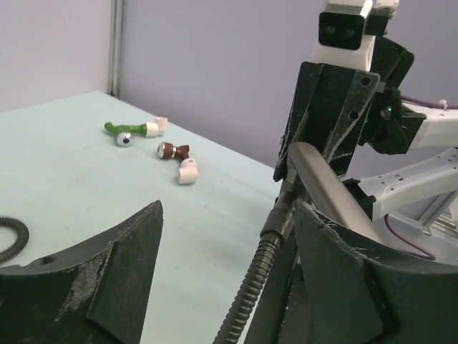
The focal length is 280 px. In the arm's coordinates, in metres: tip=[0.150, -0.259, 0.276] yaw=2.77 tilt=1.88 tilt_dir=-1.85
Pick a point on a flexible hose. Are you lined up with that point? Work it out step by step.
Flexible hose: at (232, 326)
Spot straight below the gripper: below the image
Error right in the image ≈ 0.022 m
Error up in the image ≈ -0.023 m, ignoring height (the point only appears above the landing spot because of the viewpoint)
Image right, in the arm's axes = (cos(yaw), sin(yaw)) = (cos(2.77), sin(2.77)) = (-0.932, 0.363)
Image up, in the arm's axes = (-sin(yaw), cos(yaw)) = (-0.363, -0.932)
Move = error right * image right + error up * image up = 0.022 * (-0.932, 0.363) + (-0.023) * (-0.363, -0.932) = (-0.012, 0.029) m
Target = tip + move = (0.150, -0.259) + (-0.012, 0.029) = (0.138, -0.230) m
Length of the move = sqrt((-0.012)^2 + 0.029^2) = 0.031 m
Lined up (within 0.02 m)? 0.031 >= 0.02, so no
